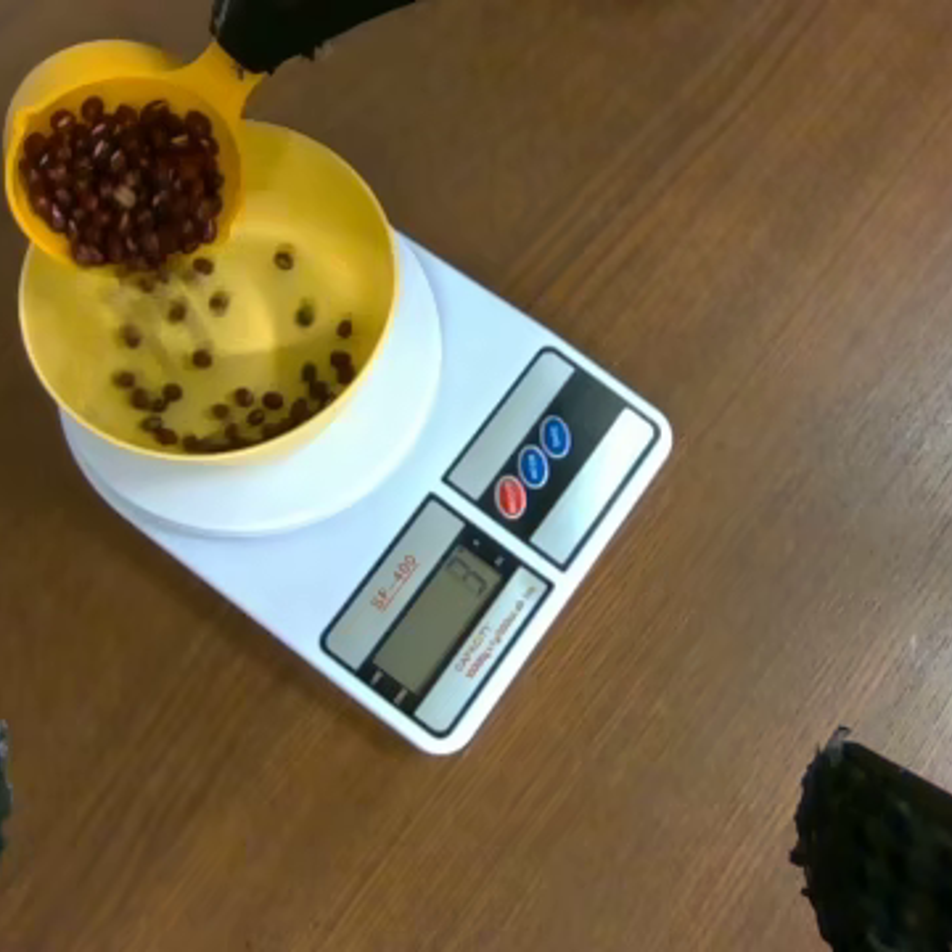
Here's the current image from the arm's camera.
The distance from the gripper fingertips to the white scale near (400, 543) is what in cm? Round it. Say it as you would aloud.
twenty-one centimetres
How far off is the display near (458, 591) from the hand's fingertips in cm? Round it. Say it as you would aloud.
twenty-one centimetres
